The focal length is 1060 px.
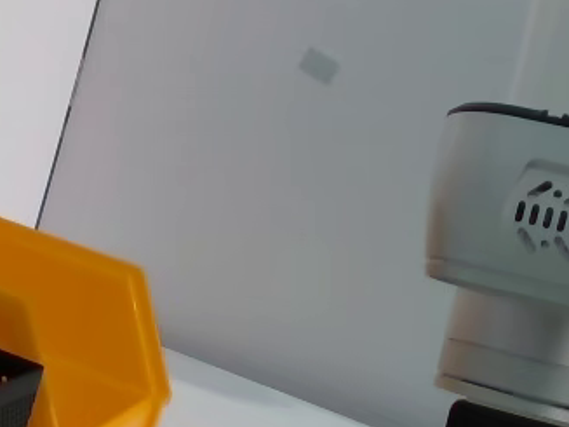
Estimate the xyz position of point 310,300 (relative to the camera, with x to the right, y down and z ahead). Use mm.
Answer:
(22, 73, 881)

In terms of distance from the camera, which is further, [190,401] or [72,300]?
[190,401]

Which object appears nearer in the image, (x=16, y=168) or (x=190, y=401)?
(x=190, y=401)

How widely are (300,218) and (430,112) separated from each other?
0.136 meters

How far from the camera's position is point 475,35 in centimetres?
84.7

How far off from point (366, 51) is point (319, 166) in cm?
9.9

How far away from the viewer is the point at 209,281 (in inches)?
35.35

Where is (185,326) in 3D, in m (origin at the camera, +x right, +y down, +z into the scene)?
(-0.085, 0.097, 0.903)

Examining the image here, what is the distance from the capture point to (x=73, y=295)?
54.7 cm

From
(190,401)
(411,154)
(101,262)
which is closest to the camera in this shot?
(101,262)

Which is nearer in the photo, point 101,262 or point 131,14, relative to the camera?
point 101,262

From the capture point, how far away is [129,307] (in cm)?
54.2

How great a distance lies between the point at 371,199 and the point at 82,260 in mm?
369

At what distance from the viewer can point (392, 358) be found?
870 mm

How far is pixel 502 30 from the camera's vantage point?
2.767ft

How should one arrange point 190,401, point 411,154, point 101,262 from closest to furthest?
point 101,262
point 190,401
point 411,154

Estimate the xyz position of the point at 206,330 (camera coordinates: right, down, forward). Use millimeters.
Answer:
(-67, 100, 900)

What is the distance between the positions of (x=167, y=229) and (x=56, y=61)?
0.538 ft

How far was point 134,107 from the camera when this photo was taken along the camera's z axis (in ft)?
2.972

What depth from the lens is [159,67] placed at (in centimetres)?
90.0

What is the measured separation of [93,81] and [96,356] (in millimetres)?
416

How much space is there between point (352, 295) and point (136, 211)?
19.9cm

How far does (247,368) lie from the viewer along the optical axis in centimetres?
89.3
